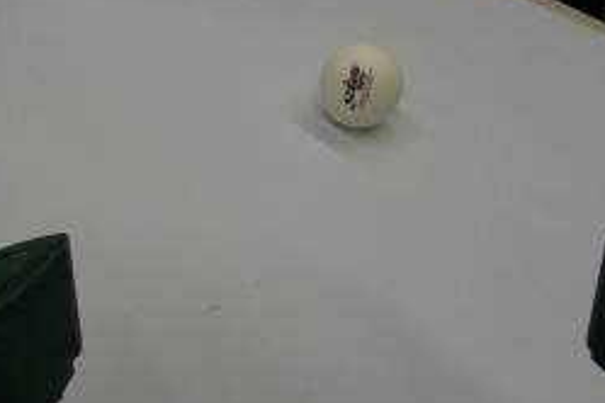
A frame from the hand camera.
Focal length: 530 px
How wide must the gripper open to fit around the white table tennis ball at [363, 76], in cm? roughly 3.7 centimeters
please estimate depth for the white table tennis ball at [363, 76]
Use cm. roughly 23.4 centimeters
